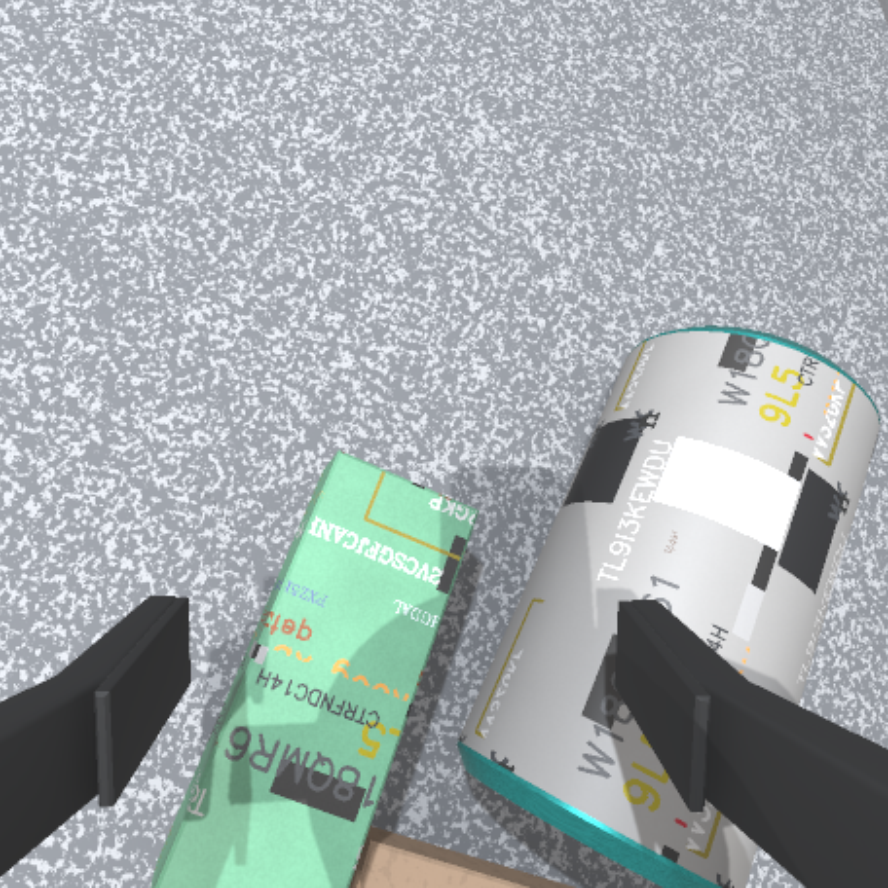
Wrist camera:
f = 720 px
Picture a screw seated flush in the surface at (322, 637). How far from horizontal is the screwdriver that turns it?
90 deg.
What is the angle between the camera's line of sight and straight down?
20 deg.
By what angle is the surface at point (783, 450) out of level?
10 deg.
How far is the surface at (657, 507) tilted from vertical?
46 deg.
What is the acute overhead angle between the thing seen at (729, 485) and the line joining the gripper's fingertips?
63 deg.
